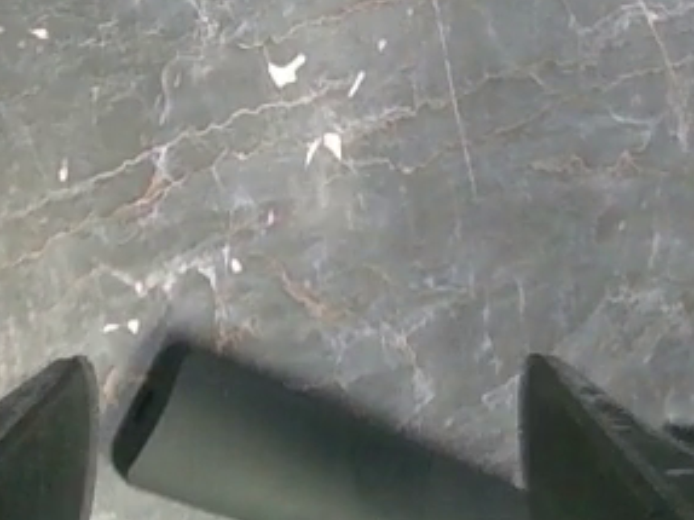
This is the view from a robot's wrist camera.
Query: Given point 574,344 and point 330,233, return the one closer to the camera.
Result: point 330,233
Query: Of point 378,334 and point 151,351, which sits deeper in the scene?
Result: point 378,334
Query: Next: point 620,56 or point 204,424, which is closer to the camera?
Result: point 204,424
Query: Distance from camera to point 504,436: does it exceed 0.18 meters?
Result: yes
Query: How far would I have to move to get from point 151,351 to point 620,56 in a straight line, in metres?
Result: 0.178
